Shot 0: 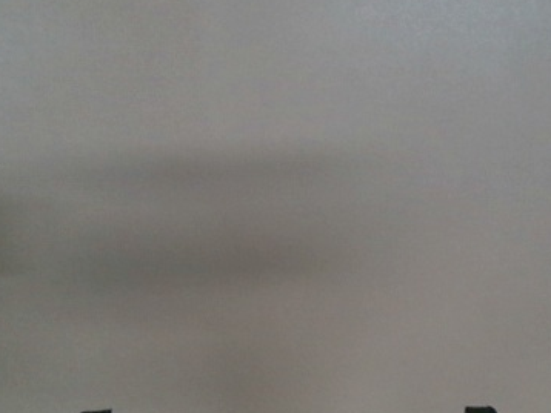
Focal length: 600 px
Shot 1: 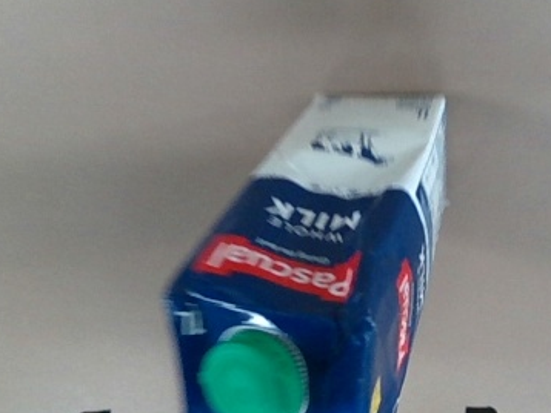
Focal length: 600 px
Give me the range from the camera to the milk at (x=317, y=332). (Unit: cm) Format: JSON {"estimate_cm": 16.9}
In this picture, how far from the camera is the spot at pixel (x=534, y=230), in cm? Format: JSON {"estimate_cm": 34.3}
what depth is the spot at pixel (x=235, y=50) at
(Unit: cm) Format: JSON {"estimate_cm": 34.4}
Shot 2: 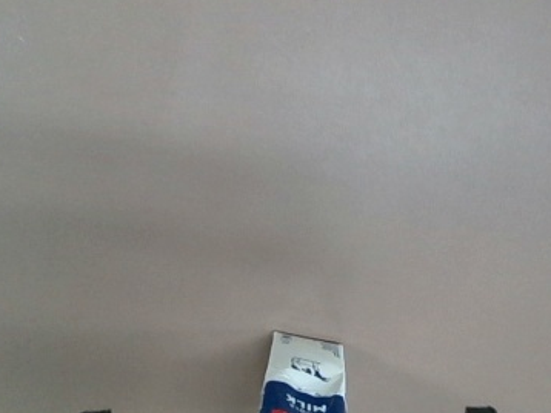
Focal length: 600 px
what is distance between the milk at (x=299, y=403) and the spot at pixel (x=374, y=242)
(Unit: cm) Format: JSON {"estimate_cm": 19.1}
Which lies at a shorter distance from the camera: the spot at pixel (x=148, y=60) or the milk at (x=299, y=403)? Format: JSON {"estimate": "milk at (x=299, y=403)"}
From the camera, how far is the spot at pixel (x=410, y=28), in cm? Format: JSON {"estimate_cm": 57.8}
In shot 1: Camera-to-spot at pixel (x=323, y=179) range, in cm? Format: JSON {"estimate_cm": 24.7}
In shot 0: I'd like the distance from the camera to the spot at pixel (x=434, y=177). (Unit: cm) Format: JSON {"estimate_cm": 60.0}
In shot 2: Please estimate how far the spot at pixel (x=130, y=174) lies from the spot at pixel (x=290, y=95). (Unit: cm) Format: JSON {"estimate_cm": 17.9}
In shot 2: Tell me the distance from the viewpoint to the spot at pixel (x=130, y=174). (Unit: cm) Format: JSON {"estimate_cm": 61.2}
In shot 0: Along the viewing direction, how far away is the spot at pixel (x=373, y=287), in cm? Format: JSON {"estimate_cm": 63.6}
